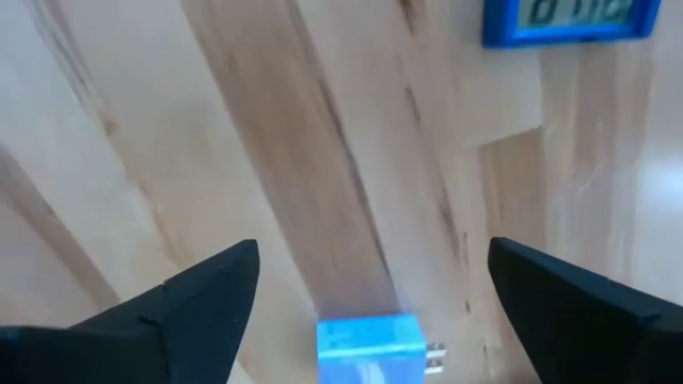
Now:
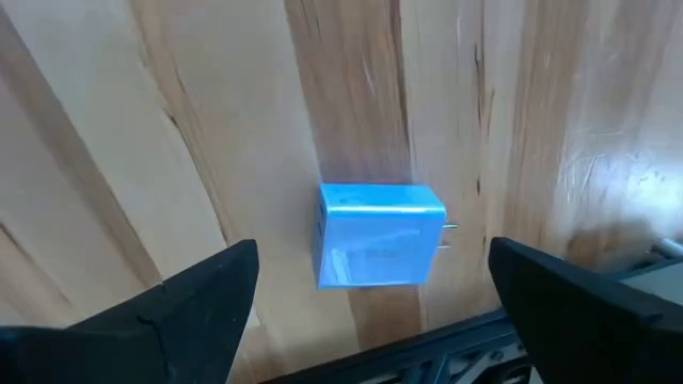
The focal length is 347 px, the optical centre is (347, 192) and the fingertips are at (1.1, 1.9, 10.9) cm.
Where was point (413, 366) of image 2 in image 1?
out of view
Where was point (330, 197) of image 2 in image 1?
[322, 341]
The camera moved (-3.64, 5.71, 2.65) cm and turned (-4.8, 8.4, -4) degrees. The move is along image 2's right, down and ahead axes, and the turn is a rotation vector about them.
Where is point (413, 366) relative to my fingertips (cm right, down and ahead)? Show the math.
Same point in image 1: out of view, so can't triangulate
Estimated depth ≈ 22.8 cm
Right of the camera = (x − centre x) × depth / focal length = (413 − 347) × 22.8 / 347 = 4.3 cm
Down from the camera = (y − centre y) × depth / focal length = (366 − 192) × 22.8 / 347 = 11.4 cm
From the fingertips = (right, down, depth) − fingertips = (4.3, 11.4, 22.8) − (1.1, 1.9, 10.9) = (3.2, 9.5, 11.9) cm
Is that point where the fingertips would close? no
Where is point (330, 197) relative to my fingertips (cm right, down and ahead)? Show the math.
Same point in image 1: (322, 341)
Lens distortion: small
Corrected for the turn = (322, 341) rotated by (4.8, -8.4, 4) degrees = (262, 307)
Disparity in y = 307 − 197 = 110 px
Pixels from centre = 307 − 192 = 115 px
Depth = (focal length × move down − pixels from centre × move ahead) / disparity = (347 × 5.71 − 115 × 2.65) / 110 = (1981.37 − 304.75) / 110 = 1676.62 / 110 = 15.2 cm
Right of the camera = (x − centre x) × depth / focal length = (330 − 347) × 15.2 / 347 = -0.7 cm
Down from the camera = (y − centre y) × depth / focal length = (197 − 192) × 15.2 / 347 = 0.2 cm
From the fingertips = (right, down, depth) − fingertips = (-0.7, 0.2, 15.2) − (1.1, 1.9, 10.9) = (-1.8, -1.7, 4.3) cm
Is that point where the fingertips would close? no
